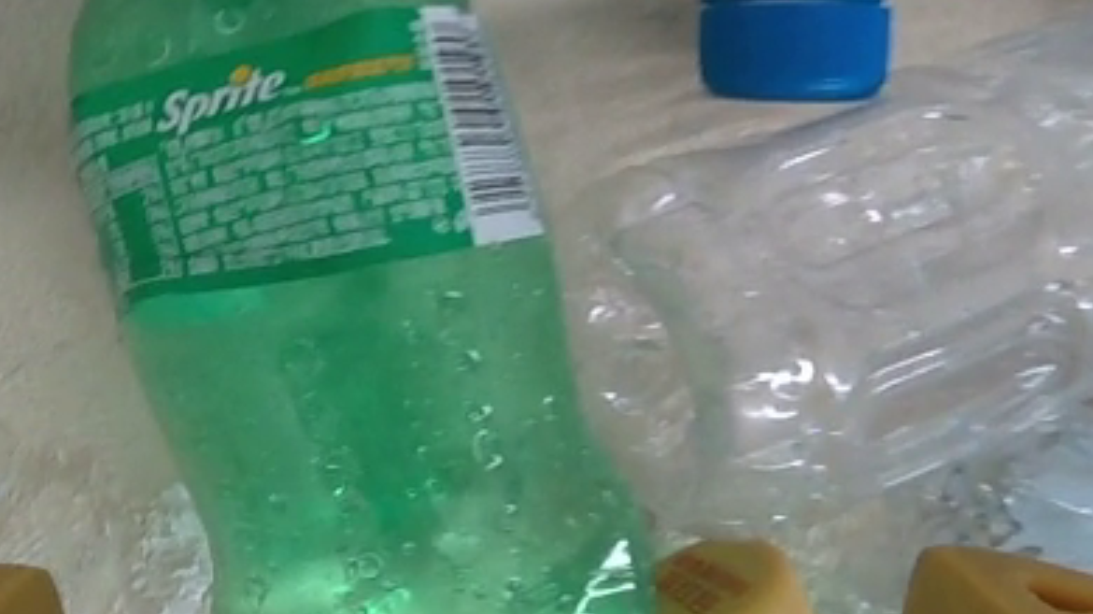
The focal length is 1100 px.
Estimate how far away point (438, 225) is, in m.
0.13
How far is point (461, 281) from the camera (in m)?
0.13
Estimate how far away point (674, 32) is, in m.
0.20
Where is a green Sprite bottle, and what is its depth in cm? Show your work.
Pixel: (323, 379)
Opposite edges: (119, 305), (527, 173)
Span in the image = √((527 − 119)² + (305 − 173)²) = 429 px
True span ≈ 5.5 cm
Distance from the camera = focal length × true span ÷ span in the image = 1100 × 5.5 ÷ 429 = 14.1 cm
